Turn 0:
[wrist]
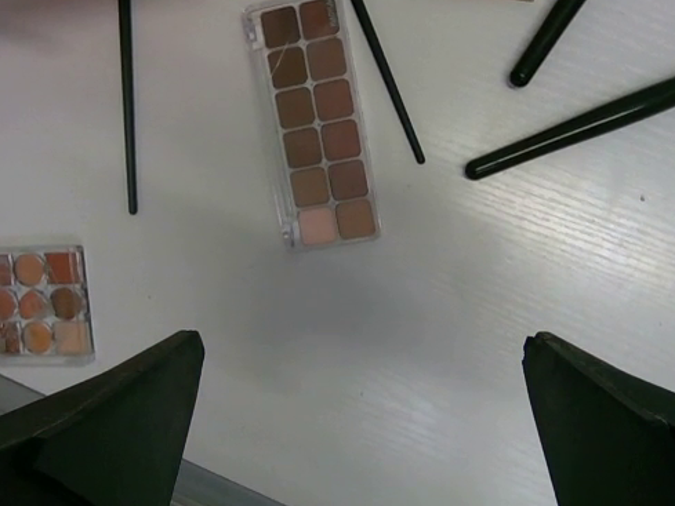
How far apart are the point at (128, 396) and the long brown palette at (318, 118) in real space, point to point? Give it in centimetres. 20.8 centimetres
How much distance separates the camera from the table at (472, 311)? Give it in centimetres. 28.6 centimetres
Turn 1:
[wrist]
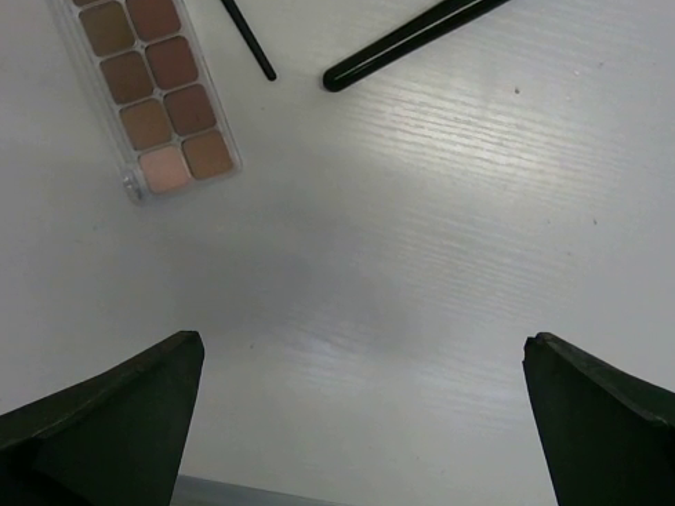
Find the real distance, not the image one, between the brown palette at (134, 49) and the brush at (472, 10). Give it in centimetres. 14.9 centimetres
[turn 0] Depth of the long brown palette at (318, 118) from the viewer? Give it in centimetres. 28.7 centimetres
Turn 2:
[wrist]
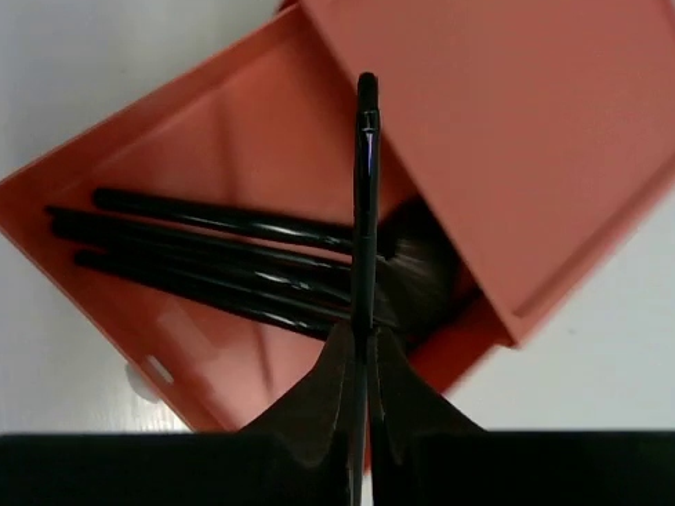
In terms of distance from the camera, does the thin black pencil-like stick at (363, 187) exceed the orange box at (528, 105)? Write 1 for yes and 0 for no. 0
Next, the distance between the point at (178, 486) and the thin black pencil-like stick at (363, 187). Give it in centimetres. 10.3 centimetres
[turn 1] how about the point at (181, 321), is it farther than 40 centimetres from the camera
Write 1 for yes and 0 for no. 0
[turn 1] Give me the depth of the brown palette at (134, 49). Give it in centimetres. 24.2 centimetres
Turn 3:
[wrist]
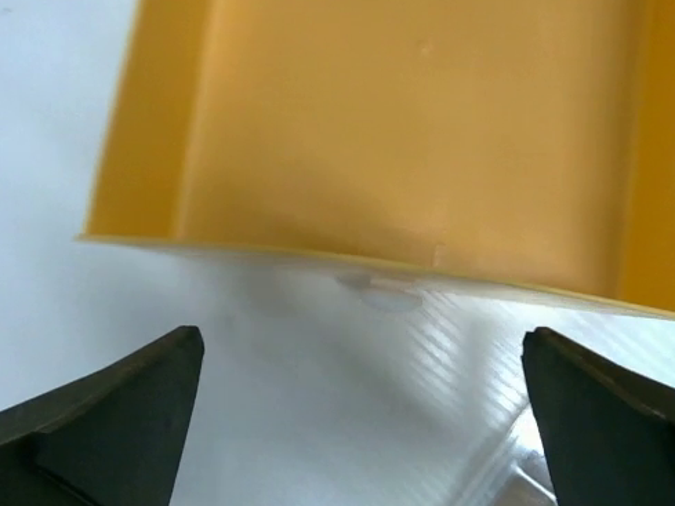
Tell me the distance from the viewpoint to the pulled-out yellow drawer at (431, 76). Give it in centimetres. 22.1 centimetres
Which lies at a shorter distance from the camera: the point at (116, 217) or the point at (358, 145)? The point at (116, 217)
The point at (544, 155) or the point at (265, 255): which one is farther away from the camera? The point at (544, 155)
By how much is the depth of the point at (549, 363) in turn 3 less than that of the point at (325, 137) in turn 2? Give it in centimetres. 16.2 centimetres
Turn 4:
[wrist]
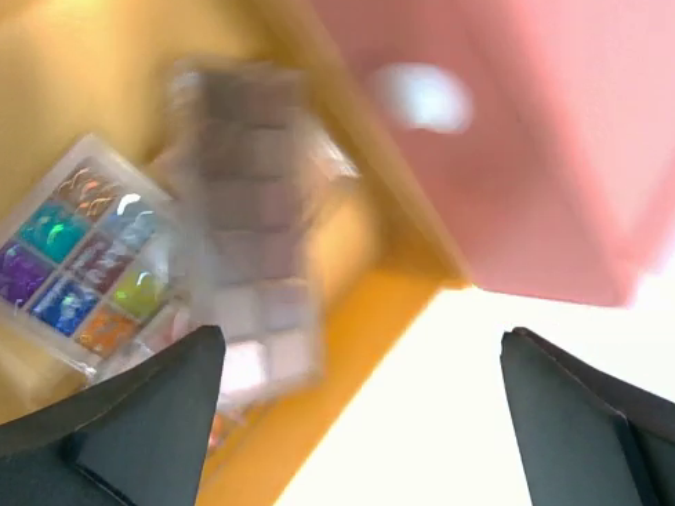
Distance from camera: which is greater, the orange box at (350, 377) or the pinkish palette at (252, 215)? The orange box
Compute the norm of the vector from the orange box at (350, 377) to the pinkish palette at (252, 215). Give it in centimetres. 8.1 centimetres
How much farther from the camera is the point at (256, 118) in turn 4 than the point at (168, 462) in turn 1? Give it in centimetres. 7.3 centimetres
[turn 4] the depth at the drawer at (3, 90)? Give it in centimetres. 20.5 centimetres
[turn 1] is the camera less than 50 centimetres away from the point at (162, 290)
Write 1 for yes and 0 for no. 1
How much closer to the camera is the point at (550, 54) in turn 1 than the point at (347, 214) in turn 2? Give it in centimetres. 4.8 centimetres
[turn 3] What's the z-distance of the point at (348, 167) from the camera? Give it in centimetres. 21.9 centimetres
